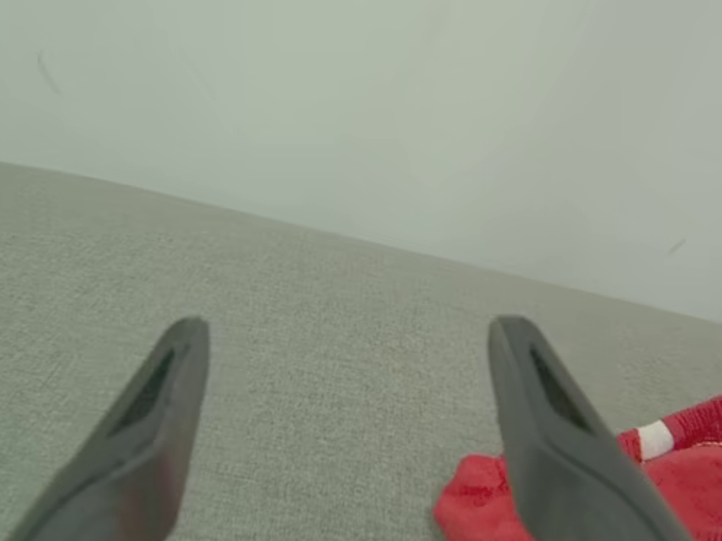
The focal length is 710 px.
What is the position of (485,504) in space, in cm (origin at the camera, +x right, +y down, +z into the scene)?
(4.0, 7.6, 23.2)

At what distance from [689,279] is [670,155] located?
11.9 cm

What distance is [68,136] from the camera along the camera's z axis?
59.6 cm

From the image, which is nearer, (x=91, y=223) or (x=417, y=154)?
(x=91, y=223)

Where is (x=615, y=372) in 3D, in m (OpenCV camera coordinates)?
(0.126, 0.051, 0.360)

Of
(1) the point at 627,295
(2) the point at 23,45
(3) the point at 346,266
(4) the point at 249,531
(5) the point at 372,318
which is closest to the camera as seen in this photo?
(4) the point at 249,531

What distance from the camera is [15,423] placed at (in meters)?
0.240

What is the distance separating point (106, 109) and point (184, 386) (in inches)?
21.71

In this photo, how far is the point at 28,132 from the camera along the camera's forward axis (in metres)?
0.595

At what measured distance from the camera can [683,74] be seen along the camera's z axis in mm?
567

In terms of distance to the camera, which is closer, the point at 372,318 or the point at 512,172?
the point at 372,318

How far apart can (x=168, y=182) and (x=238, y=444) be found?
0.403 m

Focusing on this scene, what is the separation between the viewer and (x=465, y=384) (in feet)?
1.042

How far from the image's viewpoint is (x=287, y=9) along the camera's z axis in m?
0.552

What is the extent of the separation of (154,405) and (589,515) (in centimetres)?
5.3

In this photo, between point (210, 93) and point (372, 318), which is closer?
point (372, 318)

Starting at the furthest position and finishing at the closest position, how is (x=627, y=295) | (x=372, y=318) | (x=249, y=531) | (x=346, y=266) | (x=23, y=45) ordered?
(x=627, y=295) → (x=23, y=45) → (x=346, y=266) → (x=372, y=318) → (x=249, y=531)

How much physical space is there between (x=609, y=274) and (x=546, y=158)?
0.409 feet

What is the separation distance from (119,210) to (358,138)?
242 mm

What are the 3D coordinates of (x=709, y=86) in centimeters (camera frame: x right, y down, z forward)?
(27.6, -14.7, 57.0)

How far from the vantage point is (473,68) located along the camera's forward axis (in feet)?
1.862

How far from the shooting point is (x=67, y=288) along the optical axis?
1.042ft

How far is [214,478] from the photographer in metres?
0.237
